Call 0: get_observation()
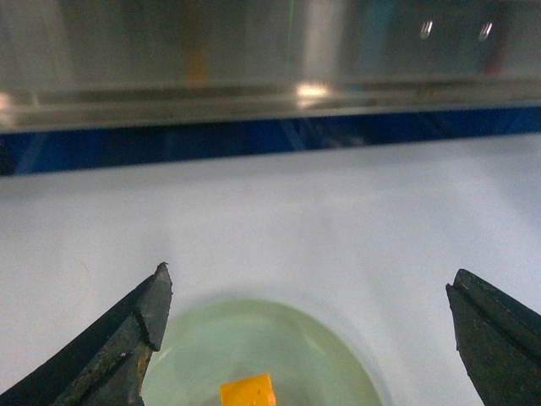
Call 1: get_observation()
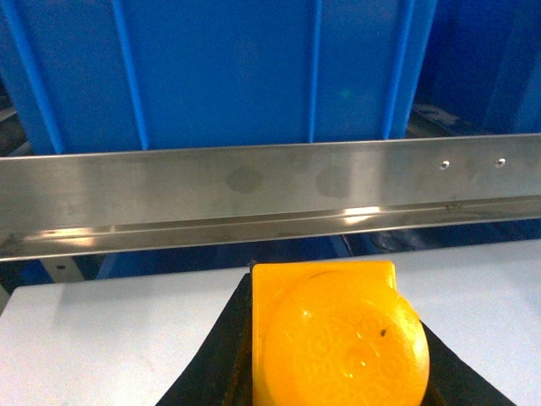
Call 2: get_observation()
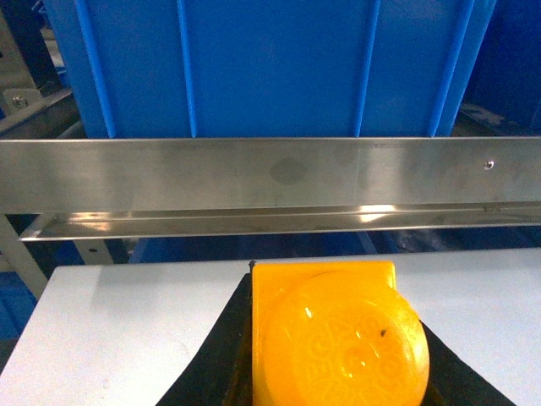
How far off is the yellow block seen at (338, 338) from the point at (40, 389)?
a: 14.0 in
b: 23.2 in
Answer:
a
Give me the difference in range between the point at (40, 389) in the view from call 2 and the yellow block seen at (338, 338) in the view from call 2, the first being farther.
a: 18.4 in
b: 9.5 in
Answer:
b
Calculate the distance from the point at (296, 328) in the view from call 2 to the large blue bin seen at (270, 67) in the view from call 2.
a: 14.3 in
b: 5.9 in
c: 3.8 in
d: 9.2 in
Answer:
d
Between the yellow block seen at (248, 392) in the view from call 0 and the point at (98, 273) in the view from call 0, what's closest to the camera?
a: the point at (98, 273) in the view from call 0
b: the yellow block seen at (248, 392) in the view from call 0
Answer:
b
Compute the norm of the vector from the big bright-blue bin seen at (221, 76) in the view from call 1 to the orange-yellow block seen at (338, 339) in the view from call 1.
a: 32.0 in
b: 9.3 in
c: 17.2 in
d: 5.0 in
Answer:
b
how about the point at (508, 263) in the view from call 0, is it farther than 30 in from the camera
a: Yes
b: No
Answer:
b
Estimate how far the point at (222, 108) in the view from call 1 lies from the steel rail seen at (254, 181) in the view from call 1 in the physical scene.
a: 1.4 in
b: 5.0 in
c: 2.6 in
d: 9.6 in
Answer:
c
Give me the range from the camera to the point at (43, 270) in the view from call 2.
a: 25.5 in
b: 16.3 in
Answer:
b
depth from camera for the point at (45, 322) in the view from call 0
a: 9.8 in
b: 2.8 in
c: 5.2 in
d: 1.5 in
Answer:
a
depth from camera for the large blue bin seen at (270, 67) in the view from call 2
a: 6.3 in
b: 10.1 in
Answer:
b
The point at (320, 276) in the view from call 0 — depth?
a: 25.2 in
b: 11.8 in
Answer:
b
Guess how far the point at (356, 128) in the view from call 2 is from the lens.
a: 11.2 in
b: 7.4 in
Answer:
a
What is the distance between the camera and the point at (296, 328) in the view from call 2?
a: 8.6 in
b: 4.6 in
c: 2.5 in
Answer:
c
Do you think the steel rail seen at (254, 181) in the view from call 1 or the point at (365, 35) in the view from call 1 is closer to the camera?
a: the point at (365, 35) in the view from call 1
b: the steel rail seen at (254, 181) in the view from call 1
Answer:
a
